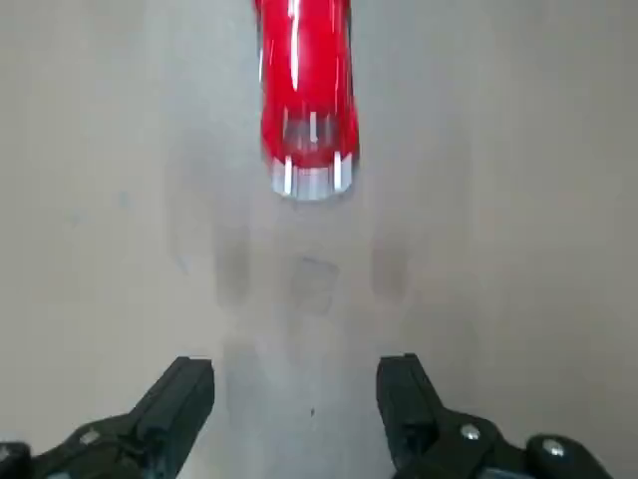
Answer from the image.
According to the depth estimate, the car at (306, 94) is 17 centimetres from the camera.
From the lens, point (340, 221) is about 20 centimetres away.
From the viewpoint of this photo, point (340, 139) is 18 centimetres away.
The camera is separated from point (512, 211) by 20 centimetres.
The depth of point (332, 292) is 21 centimetres.
